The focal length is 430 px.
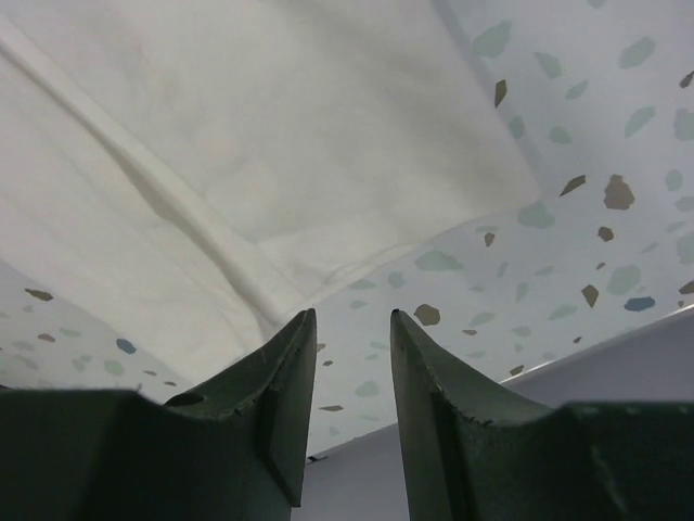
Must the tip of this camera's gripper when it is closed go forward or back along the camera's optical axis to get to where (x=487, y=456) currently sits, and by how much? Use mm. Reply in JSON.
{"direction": "back", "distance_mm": 102}

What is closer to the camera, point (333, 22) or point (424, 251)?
point (333, 22)

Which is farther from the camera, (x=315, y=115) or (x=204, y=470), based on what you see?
(x=315, y=115)

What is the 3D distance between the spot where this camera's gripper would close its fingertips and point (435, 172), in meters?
0.082

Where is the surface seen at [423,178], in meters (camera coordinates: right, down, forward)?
(0.031, -0.040, 0.194)

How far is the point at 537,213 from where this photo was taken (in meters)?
0.202

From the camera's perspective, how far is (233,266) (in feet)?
0.766

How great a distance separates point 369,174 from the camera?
0.634 feet

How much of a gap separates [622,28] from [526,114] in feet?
0.134

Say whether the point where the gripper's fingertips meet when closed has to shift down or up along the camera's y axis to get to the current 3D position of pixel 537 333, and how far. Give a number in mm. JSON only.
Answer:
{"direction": "down", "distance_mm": 22}

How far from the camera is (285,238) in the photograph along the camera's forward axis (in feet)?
0.720

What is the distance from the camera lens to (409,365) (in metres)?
0.102

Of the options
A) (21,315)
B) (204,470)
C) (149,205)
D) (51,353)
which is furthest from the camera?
(51,353)

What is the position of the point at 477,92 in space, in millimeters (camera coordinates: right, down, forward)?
(48, -69, 167)

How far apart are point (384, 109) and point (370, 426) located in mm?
254

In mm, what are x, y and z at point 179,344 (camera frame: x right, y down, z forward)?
(-117, 51, 282)

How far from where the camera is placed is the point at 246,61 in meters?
0.163

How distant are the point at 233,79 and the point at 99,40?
0.051m

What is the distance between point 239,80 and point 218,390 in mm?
133

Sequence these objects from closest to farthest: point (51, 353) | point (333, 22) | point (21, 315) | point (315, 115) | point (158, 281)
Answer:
point (333, 22), point (315, 115), point (158, 281), point (21, 315), point (51, 353)

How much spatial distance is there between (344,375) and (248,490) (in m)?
0.236

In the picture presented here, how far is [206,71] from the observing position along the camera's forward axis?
167 mm

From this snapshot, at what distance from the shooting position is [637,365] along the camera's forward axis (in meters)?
0.269

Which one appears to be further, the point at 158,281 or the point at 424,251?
the point at 158,281

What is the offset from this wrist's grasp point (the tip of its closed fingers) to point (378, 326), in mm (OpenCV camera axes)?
(16, 18, 111)

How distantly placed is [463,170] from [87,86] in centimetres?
16.2

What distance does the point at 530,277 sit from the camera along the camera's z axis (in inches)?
9.01
